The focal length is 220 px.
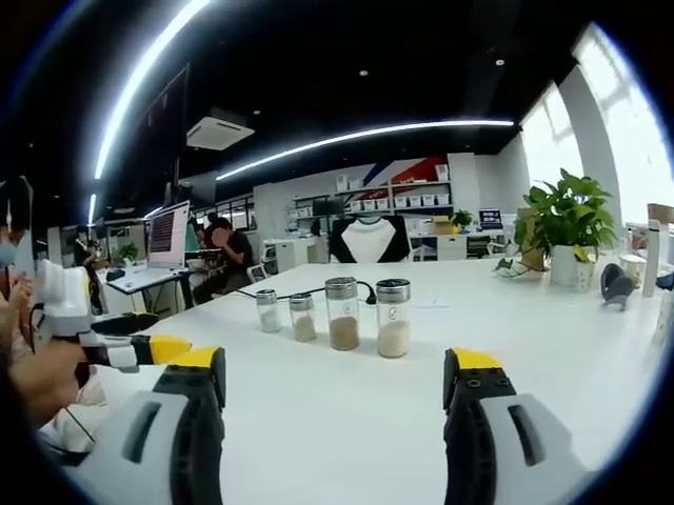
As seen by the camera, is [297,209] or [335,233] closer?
[335,233]

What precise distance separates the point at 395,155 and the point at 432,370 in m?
5.50

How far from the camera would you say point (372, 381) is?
26.6cm

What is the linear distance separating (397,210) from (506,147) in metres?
2.98

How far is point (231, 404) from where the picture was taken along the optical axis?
0.711 ft

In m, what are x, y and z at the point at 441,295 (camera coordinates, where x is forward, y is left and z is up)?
(0.560, -0.301, -0.122)

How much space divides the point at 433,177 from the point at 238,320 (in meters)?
5.06

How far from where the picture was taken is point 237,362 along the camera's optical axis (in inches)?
12.73

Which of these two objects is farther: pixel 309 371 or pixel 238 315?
pixel 238 315

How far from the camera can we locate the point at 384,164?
196.31 inches

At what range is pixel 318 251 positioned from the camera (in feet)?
13.68

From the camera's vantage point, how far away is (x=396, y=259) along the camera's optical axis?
116.7cm

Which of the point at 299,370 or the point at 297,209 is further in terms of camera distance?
the point at 297,209

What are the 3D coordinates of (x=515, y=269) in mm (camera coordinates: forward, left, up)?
(661, -721, -73)

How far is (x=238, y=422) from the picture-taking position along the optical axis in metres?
0.19

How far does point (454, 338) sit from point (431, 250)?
3.48 meters

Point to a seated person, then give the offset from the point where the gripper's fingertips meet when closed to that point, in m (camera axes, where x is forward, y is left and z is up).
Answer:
(226, 258), offset (1.864, 1.056, -0.010)

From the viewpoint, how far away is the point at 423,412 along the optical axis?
0.19 meters
